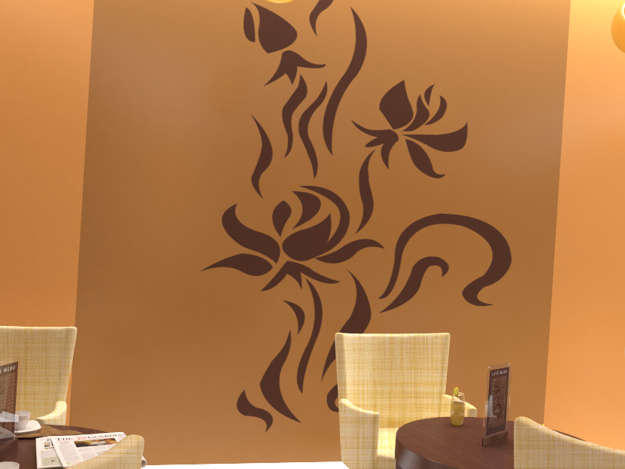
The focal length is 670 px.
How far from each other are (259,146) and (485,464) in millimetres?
2353

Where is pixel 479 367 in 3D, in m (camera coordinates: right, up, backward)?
(1.12, -0.90, -4.46)

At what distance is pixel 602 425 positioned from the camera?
4671 millimetres

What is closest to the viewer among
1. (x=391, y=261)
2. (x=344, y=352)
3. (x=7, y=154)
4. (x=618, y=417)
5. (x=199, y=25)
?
(x=344, y=352)

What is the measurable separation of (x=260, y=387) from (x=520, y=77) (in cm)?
268

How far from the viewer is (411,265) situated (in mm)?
4346

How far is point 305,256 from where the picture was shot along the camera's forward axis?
419cm

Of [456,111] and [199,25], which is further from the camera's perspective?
[456,111]

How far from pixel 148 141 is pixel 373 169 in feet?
4.60

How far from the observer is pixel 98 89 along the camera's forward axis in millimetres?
3910

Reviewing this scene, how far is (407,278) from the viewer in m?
4.34

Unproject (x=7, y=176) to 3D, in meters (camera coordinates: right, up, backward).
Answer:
(-1.72, 0.33, -3.80)

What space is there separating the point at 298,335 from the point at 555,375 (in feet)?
6.07

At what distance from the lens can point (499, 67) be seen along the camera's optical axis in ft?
14.7

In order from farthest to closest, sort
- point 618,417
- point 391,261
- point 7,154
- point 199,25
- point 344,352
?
point 618,417, point 391,261, point 199,25, point 7,154, point 344,352

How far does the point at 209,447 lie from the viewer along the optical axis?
13.3ft

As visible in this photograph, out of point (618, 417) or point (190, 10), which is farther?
point (618, 417)

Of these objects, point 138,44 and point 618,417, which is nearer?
point 138,44

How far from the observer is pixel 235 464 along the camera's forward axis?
4.19 metres

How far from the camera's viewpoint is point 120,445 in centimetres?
146

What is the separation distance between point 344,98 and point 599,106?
185cm

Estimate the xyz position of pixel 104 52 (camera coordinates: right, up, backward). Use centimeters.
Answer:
(-121, 106, -391)

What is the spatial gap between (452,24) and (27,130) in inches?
107
